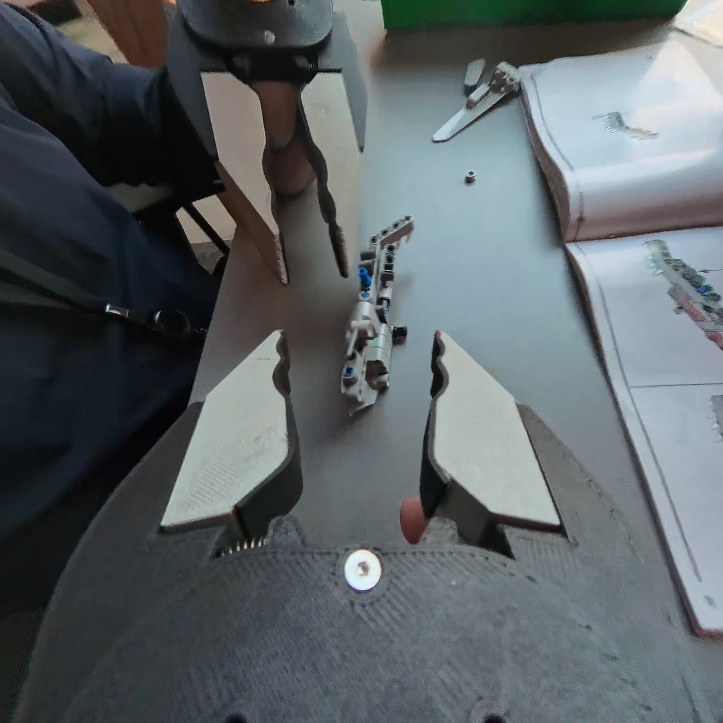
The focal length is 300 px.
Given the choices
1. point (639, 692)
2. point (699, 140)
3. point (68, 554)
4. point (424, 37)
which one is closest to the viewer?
point (639, 692)

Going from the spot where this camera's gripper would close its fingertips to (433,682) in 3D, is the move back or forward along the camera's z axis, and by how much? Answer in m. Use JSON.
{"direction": "back", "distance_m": 0.114}

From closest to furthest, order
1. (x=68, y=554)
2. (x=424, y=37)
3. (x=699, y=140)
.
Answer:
(x=699, y=140) → (x=68, y=554) → (x=424, y=37)

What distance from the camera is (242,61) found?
14.7 centimetres

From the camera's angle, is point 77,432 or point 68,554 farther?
point 68,554

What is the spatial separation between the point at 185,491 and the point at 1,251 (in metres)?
0.250

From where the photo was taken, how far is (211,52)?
14.4 cm

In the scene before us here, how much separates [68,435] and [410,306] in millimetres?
254

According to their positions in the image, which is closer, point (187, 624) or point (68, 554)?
point (187, 624)

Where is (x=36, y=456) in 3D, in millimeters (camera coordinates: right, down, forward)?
(-215, 63, 200)

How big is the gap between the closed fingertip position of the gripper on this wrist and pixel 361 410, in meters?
0.049

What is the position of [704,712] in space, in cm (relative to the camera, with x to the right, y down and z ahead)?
(12.5, 12.8, 11.1)

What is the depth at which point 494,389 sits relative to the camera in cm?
9.7

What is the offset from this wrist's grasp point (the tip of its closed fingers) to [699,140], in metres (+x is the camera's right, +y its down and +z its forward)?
(0.211, -0.124, 0.037)

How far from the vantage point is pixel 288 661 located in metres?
0.041

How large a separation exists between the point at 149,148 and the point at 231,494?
0.395 meters

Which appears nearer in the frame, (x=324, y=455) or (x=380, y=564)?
(x=380, y=564)

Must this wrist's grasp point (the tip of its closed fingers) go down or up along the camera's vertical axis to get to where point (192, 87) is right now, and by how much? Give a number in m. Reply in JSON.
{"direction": "up", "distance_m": 0.114}

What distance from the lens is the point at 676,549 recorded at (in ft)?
0.419

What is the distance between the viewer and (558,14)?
0.280 m

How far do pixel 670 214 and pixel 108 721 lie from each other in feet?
0.941

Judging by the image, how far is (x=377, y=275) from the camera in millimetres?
170

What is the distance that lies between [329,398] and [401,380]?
0.146ft

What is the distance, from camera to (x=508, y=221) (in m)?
0.210

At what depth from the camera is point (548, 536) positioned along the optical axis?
0.059m

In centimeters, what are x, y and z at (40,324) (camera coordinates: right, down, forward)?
(-21.8, -2.5, 20.6)

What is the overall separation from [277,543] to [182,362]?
0.903ft
